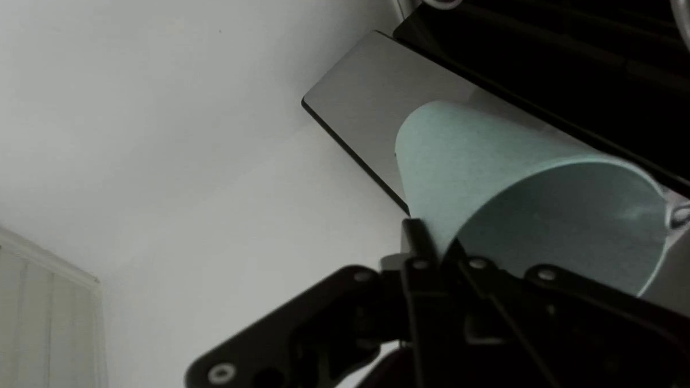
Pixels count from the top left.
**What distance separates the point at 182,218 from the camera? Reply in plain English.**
The photo places the point at 182,218 at a depth of 33.0in.

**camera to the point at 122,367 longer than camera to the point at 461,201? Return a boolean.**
true

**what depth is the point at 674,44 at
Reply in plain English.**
The point at 674,44 lies at roughly 14.1in from the camera.

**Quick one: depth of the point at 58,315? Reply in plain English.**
The point at 58,315 sits 27.0in from the camera.

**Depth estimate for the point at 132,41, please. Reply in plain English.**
The distance between the lens and the point at 132,41 is 24.3in.

